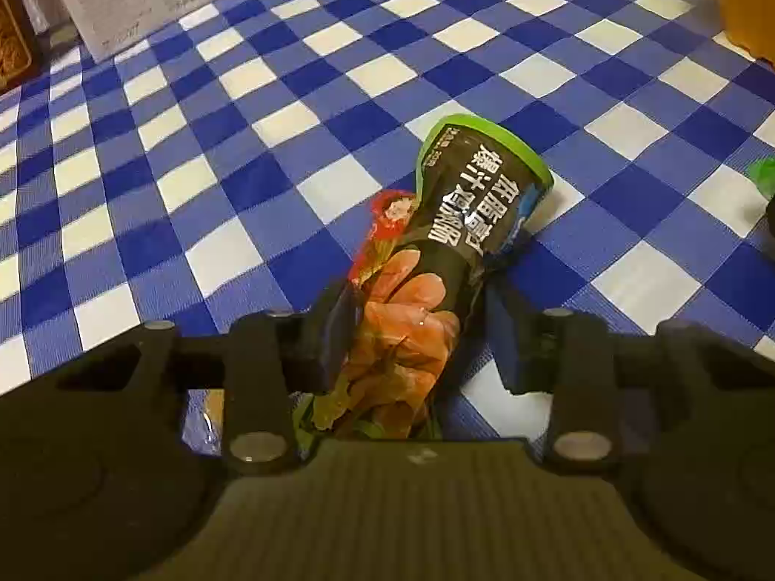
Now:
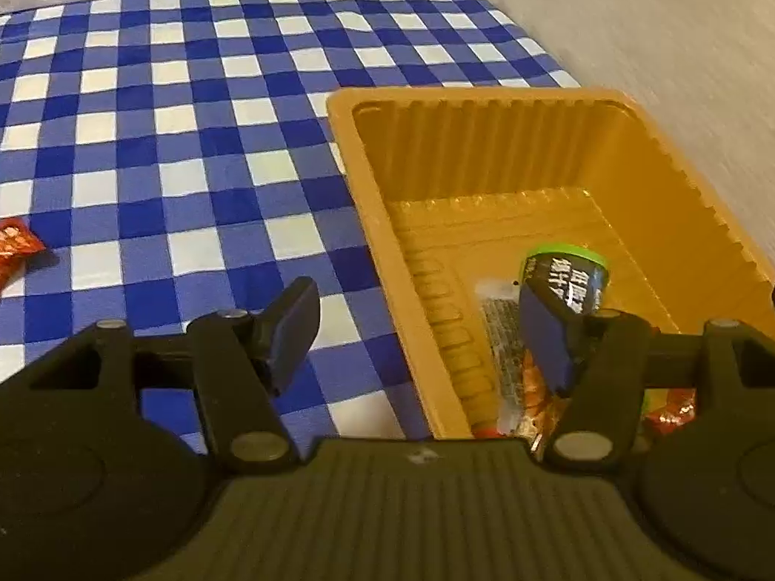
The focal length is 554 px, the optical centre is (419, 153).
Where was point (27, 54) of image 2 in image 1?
[207, 56]
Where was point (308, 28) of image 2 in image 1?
out of view
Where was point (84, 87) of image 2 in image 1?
[320, 51]
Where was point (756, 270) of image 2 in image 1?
out of view
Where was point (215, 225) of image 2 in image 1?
[617, 101]
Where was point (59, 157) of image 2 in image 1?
[362, 119]
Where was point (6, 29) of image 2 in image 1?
[156, 49]
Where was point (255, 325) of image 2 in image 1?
on the gripper
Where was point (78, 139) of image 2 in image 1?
[369, 94]
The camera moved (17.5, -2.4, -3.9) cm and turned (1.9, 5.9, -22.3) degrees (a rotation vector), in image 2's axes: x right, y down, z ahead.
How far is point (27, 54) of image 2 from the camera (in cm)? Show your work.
Match in image 1: (207, 56)
Lens distortion: too large to triangulate
Depth ≈ 34.8 cm
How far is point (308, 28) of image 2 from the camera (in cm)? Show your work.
Match in image 1: out of view, so can't triangulate
Depth ≈ 45.5 cm
